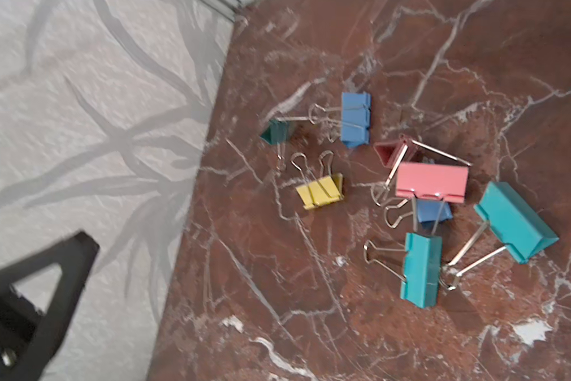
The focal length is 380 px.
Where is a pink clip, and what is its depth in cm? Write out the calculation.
Pixel: (425, 180)
Opposite edges: (397, 179), (465, 185)
Apparent span = sqrt((465 - 397)^2 + (185 - 179)^2) = 68 px
Actual span ≈ 5.1 cm
Distance from the camera = focal length * actual span / apparent span = 380 * 5.1 / 68 = 28.5 cm
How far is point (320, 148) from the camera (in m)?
0.443
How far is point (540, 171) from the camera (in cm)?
26.5
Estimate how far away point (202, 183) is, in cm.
64.7
